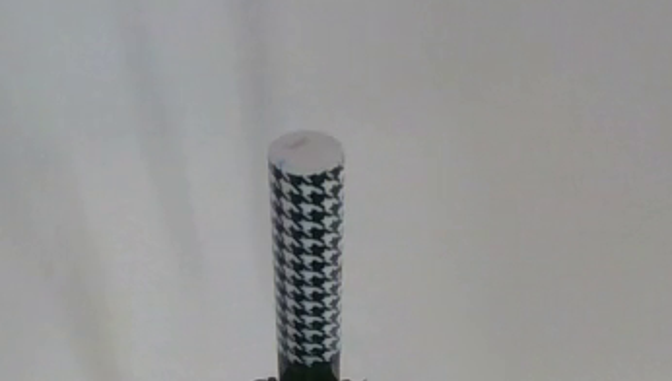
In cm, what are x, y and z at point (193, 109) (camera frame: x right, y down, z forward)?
(-3.9, -2.1, 23.2)

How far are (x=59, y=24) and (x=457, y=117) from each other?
111mm

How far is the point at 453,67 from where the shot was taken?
22.4 cm

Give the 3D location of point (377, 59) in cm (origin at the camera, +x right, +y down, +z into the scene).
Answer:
(1.1, -3.4, 22.6)

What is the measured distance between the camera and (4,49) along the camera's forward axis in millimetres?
235

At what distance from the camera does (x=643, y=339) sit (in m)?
0.227

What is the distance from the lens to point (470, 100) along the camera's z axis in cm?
22.4

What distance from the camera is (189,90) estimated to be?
0.759 ft

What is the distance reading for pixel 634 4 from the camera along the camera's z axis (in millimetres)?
218

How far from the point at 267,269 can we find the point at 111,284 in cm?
4.6

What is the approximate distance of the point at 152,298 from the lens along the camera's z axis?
23.9 cm

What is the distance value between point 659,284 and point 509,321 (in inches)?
1.61

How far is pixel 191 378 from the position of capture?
241 millimetres

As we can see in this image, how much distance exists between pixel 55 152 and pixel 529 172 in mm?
131

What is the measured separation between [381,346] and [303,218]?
13.9 centimetres

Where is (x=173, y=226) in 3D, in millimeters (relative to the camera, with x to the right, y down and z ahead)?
(-46, 11, 236)

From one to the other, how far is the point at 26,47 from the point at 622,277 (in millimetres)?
175

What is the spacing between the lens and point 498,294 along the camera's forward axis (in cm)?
22.9
